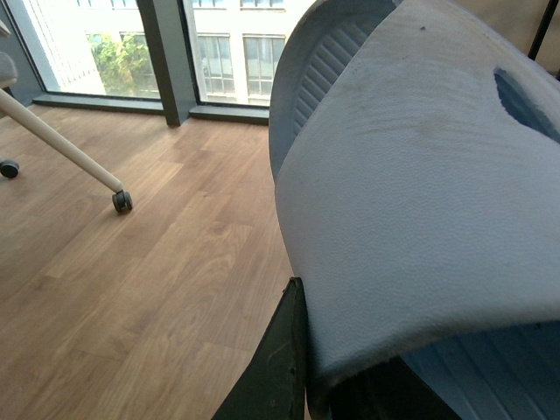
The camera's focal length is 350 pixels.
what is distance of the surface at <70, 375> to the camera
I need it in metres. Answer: 0.594 metres
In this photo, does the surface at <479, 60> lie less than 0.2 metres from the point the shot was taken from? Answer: yep
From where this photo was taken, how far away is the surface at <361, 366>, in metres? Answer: 0.061 metres
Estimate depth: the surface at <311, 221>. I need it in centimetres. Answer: 8.9 centimetres
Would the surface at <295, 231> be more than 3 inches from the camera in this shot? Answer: yep
